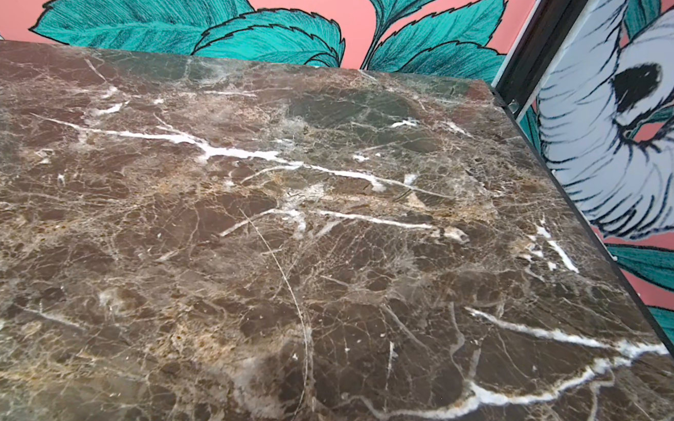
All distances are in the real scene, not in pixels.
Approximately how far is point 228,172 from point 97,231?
0.094m

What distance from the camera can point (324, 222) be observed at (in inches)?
9.27

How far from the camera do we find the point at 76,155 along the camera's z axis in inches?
9.25

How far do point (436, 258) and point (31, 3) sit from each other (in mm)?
457

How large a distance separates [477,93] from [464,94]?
0.051ft

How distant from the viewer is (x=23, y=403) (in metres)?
0.131

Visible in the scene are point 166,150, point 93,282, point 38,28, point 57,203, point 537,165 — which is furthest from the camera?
point 38,28

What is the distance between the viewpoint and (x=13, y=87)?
27.4cm

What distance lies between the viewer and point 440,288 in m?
0.216

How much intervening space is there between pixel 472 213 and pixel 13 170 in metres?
0.325

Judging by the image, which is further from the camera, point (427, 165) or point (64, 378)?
point (427, 165)

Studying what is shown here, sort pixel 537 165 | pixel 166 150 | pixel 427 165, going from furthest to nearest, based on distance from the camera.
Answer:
1. pixel 537 165
2. pixel 427 165
3. pixel 166 150

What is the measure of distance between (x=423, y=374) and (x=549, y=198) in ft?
0.625

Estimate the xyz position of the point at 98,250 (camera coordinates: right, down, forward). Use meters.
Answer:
(-0.141, 0.022, 0.188)

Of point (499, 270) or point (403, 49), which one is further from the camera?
point (403, 49)

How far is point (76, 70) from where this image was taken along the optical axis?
30.4cm

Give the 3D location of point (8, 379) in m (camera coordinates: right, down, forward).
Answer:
(-0.150, 0.072, 0.136)

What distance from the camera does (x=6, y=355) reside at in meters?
0.142

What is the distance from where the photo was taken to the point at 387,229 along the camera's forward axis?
0.793ft

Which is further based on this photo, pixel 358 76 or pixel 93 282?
pixel 358 76

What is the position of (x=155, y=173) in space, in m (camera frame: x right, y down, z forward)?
(-0.130, -0.024, 0.237)

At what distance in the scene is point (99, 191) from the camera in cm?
21.7
